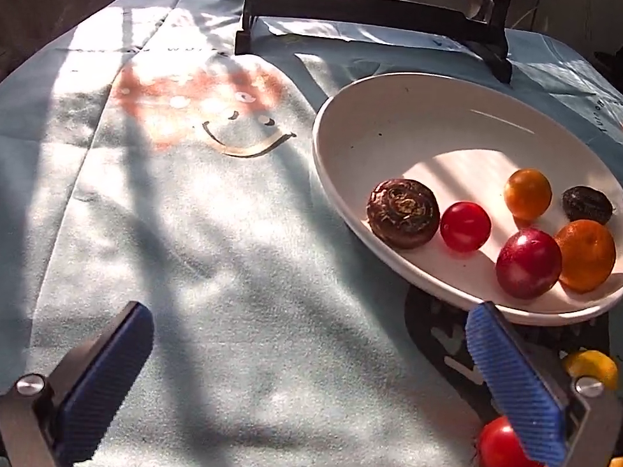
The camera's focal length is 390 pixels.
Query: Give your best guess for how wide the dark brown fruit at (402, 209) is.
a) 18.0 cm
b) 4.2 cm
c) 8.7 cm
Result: b
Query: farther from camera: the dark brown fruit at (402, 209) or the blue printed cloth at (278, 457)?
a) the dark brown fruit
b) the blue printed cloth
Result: a
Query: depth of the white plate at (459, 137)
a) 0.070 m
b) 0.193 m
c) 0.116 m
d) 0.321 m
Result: d
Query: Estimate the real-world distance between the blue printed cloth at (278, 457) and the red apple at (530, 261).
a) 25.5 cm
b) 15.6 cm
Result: b
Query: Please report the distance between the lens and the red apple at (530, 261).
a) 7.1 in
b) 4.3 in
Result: a
